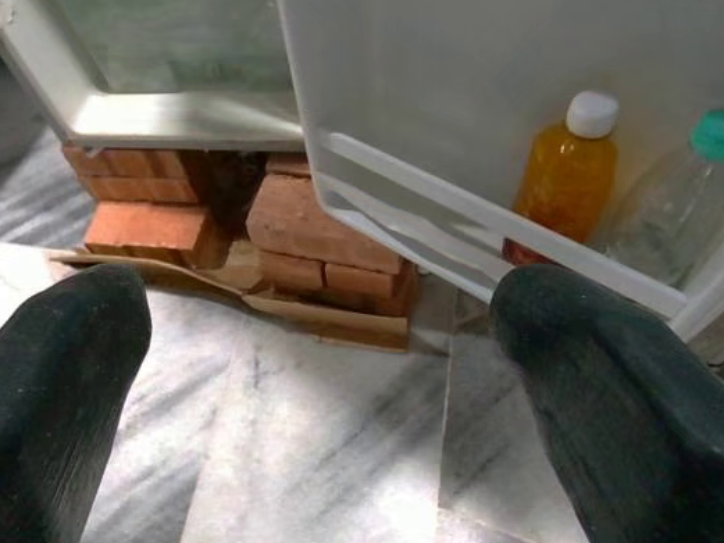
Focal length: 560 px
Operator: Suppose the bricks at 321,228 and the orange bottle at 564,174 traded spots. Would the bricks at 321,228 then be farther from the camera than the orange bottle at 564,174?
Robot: no
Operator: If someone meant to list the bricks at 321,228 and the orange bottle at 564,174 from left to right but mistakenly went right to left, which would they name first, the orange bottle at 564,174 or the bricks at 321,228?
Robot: the orange bottle
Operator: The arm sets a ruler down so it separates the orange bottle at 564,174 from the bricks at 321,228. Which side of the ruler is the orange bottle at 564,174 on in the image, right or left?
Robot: right
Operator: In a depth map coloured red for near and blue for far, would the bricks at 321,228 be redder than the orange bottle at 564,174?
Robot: no
